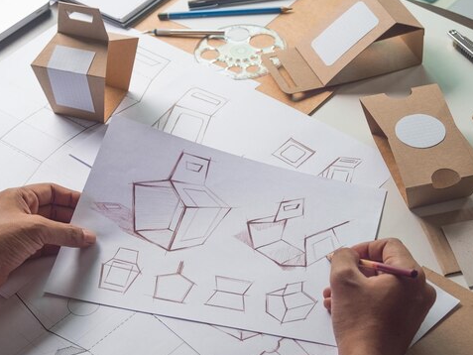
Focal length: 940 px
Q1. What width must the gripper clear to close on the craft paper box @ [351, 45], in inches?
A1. 3.2 inches

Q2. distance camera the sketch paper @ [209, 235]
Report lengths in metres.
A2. 0.876 metres

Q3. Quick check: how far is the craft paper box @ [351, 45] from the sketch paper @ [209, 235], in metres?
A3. 0.272 metres

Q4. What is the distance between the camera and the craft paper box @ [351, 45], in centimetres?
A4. 99.8 centimetres

